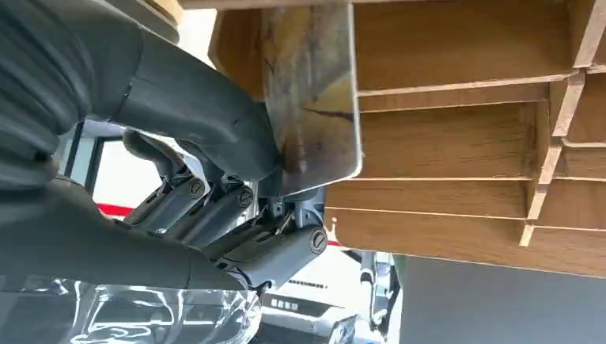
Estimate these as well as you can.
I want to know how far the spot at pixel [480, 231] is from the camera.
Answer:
19.1 cm
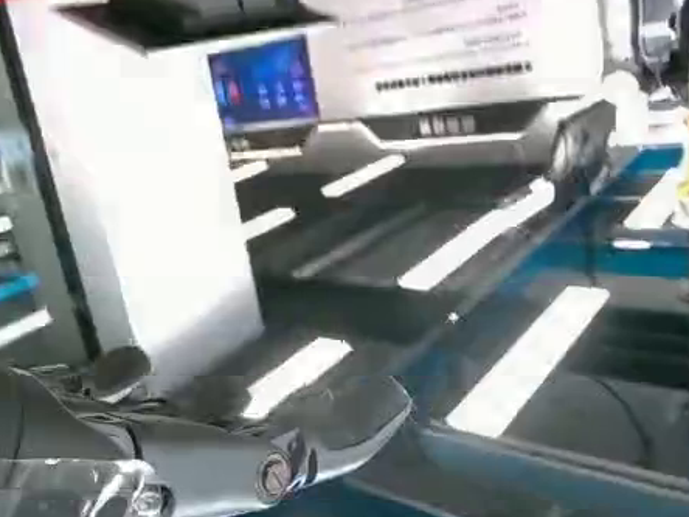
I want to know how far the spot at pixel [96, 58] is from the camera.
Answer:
306.9 cm
